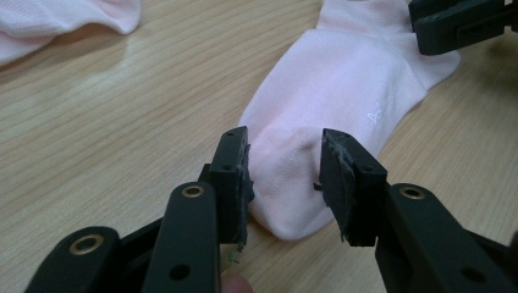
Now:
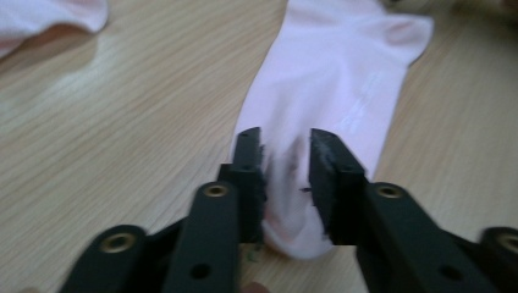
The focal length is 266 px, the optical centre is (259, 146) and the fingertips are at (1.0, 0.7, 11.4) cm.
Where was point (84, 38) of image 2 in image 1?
[115, 39]
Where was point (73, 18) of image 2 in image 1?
[106, 18]
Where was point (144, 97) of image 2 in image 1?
[168, 105]
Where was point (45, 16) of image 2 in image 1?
[79, 14]
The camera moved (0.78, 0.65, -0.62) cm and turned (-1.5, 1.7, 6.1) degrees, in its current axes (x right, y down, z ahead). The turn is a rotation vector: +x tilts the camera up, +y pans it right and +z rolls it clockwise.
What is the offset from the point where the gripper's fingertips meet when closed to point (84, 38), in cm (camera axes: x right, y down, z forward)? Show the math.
In image 1: (115, 39)
Lens distortion: small
Corrected for the turn = (115, 39) rotated by (1.5, -1.7, -6.1) degrees = (92, 46)
Parallax in x = 92 - 84 = 8 px, too small to triangulate
Estimated depth ~ 14.2 cm
Right of the camera = (x - centre x) * depth / focal length = (84 - 259) * 14.2 / 266 = -9.3 cm
Down from the camera = (y - centre y) * depth / focal length = (38 - 146) * 14.2 / 266 = -5.8 cm
Offset = (right, down, depth) - fingertips = (-9.3, -5.8, 14.2) - (1.0, 0.7, 11.4) = (-10.3, -6.5, 2.8) cm
Between the fingers? no
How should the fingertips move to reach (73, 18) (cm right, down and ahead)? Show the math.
In image 1: (106, 18)
Lens distortion: small
Corrected for the turn = (106, 18) rotated by (1.5, -1.7, -6.1) degrees = (80, 25)
Parallax in x = 80 - 73 = 7 px, too small to triangulate
Estimated depth ~ 13.6 cm
Right of the camera = (x - centre x) * depth / focal length = (73 - 259) * 13.6 / 266 = -9.5 cm
Down from the camera = (y - centre y) * depth / focal length = (18 - 146) * 13.6 / 266 = -6.5 cm
Offset = (right, down, depth) - fingertips = (-9.5, -6.5, 13.6) - (1.0, 0.7, 11.4) = (-10.5, -7.2, 2.2) cm
Between the fingers? no
